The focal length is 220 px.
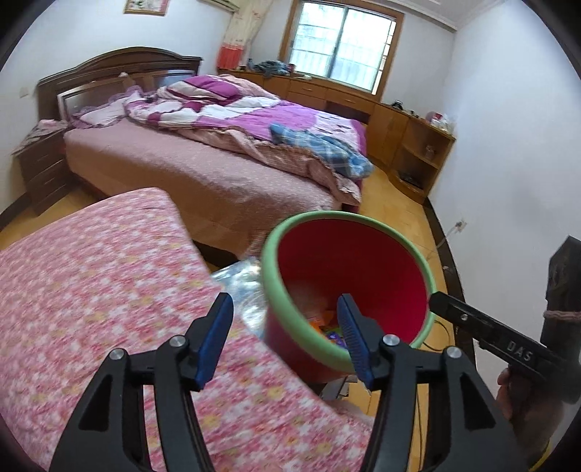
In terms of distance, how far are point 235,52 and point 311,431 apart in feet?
12.10

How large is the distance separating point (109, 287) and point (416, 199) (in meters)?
2.42

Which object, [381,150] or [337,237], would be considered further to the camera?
[381,150]

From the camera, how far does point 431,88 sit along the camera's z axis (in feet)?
6.47

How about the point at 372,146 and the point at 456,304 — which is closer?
the point at 456,304

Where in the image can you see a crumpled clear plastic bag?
(242,287)

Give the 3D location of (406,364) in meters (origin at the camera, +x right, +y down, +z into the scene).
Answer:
(0.041, 0.043, 0.060)

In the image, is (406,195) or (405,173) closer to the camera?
(406,195)

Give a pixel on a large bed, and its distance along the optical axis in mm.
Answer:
(203, 159), 711 mm

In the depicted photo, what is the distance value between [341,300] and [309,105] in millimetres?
2978

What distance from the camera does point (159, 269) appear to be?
0.744ft

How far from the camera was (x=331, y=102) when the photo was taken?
2410 mm

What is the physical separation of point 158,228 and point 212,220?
1.500ft

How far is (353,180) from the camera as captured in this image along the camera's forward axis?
694 mm

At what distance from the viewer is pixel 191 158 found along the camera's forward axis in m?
0.71

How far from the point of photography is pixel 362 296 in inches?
16.22

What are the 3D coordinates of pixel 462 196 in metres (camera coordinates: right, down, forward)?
(1.301, -0.324, 1.268)

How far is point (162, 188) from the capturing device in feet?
2.37

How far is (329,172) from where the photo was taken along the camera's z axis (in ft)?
2.07
